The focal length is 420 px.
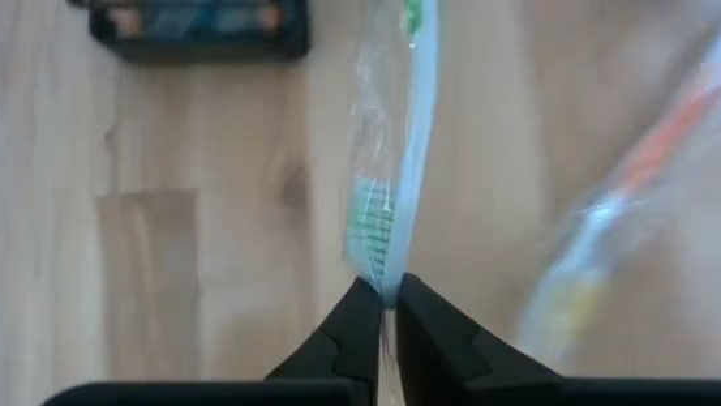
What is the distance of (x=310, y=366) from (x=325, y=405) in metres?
0.028

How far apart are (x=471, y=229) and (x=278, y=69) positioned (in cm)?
9.7

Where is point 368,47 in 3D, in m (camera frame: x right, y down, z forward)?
(0.003, -0.062, 0.171)

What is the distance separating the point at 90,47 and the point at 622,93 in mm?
214

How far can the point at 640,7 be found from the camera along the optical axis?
17.5 cm

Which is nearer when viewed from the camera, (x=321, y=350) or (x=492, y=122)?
(x=321, y=350)

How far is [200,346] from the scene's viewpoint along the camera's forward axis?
14.7 centimetres

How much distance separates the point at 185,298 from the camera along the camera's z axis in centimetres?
15.1

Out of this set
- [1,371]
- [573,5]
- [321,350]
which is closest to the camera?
[321,350]

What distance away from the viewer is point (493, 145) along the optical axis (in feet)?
0.533

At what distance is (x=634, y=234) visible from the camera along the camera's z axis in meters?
0.155

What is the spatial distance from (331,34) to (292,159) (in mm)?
54

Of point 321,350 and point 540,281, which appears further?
point 540,281

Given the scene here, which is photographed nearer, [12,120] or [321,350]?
[321,350]

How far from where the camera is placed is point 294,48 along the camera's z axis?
16.1cm

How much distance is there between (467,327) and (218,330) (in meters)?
0.104

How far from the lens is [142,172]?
0.525 feet

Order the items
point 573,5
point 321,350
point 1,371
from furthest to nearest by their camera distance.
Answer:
point 573,5 > point 1,371 > point 321,350

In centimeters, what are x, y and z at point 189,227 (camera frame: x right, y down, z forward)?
(-6.4, 0.9, 15.6)

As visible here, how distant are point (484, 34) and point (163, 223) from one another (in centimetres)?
14.5

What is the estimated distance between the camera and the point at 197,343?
147mm

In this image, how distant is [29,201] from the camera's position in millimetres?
158

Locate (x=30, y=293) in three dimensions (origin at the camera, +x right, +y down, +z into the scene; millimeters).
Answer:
(-122, 33, 151)
